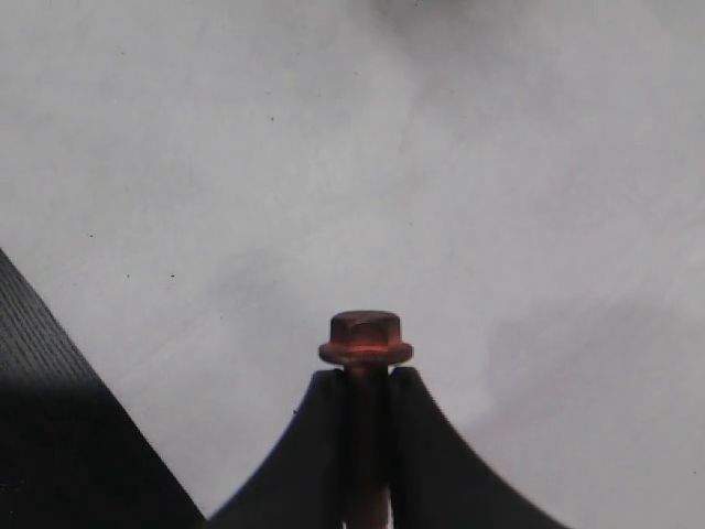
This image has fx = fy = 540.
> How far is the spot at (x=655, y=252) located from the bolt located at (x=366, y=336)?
0.283 m.
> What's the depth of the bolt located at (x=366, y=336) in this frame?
0.107 m.
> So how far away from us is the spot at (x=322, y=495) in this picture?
0.073 m.
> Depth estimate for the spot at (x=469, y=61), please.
0.336 m.
